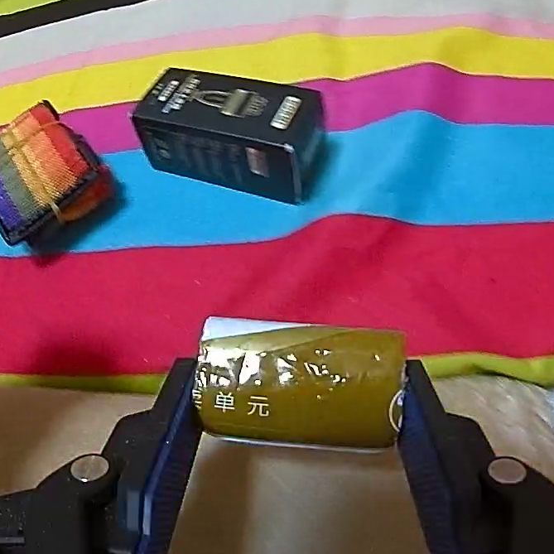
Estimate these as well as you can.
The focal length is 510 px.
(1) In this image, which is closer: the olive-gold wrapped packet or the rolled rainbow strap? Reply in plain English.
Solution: It's the olive-gold wrapped packet.
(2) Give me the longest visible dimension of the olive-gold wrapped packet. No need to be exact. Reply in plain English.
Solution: It comes to about 0.04 metres.
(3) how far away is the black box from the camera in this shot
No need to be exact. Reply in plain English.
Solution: Around 0.21 metres.
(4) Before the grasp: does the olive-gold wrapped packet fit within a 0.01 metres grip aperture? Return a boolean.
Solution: False
